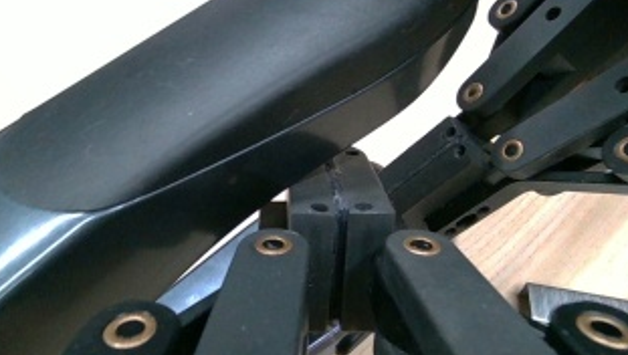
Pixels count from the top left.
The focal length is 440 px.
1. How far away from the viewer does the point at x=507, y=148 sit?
roughly 0.097 m
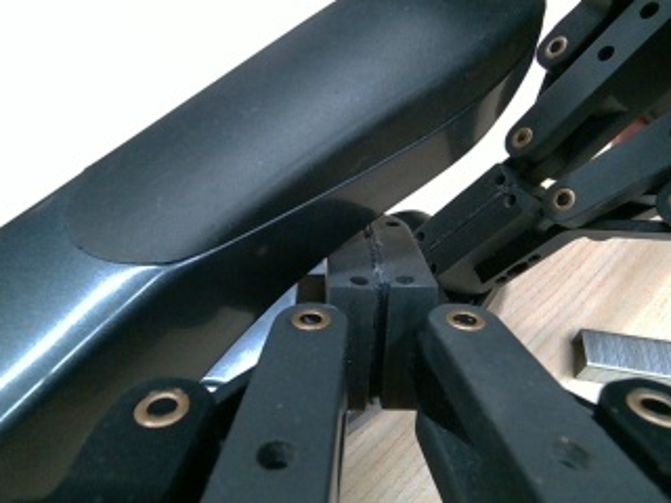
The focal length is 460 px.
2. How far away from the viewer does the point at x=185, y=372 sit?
roughly 0.065 m
